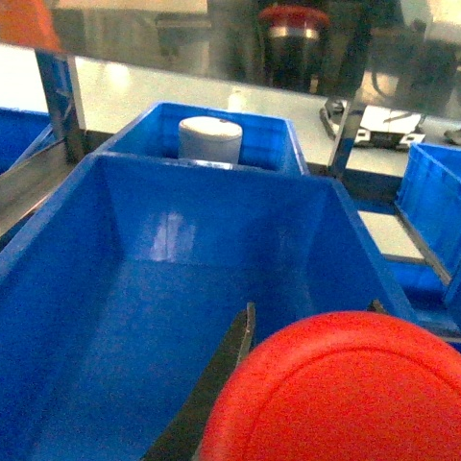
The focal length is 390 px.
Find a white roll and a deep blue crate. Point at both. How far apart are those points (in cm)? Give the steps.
White roll: at (211, 139), depth ≈ 83.0 cm
Deep blue crate: at (132, 289), depth ≈ 55.1 cm
Offset across the image ≈ 29.3 cm
Depth offset = 83.0 - 55.1 = 27.9 cm
Straight-line distance = √(offset across the image² + depth offset²) = √(29.3² + 27.9²) = 40.5 cm
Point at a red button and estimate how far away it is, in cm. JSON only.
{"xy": [362, 394], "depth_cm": 7.1}
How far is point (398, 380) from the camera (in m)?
0.073
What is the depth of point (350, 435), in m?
0.066
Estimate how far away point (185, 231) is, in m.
0.590
